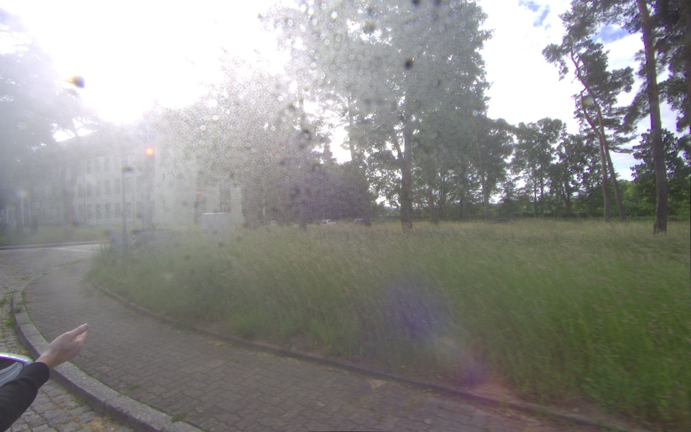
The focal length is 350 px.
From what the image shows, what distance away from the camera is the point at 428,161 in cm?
1975

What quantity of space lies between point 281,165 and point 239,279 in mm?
20961

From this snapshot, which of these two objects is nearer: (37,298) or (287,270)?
(287,270)

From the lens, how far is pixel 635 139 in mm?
43251

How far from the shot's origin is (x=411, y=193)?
750 inches

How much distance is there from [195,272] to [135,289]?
1.29m

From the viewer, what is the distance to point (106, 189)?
56.0m

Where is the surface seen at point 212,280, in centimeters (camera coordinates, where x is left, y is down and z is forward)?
(191, 80, 507)

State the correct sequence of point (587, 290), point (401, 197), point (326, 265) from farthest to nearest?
point (401, 197) → point (326, 265) → point (587, 290)

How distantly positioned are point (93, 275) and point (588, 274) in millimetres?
10305

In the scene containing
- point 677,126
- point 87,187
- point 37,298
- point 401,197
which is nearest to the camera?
point 37,298

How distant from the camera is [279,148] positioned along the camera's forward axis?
27964 mm

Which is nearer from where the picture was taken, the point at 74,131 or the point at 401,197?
the point at 401,197

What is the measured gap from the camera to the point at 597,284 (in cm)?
352

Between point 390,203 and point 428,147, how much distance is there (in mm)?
4242

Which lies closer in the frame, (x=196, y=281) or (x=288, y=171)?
(x=196, y=281)

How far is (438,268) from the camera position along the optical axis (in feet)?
13.3

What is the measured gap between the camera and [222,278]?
17.0ft

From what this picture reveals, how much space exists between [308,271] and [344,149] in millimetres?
19940

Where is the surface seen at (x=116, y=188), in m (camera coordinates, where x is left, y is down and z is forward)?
(35.49, -4.99, 54.53)

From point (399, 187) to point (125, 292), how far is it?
16638 millimetres

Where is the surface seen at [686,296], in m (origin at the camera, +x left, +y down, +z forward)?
(-3.04, 0.63, 3.16)

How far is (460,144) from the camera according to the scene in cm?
1816
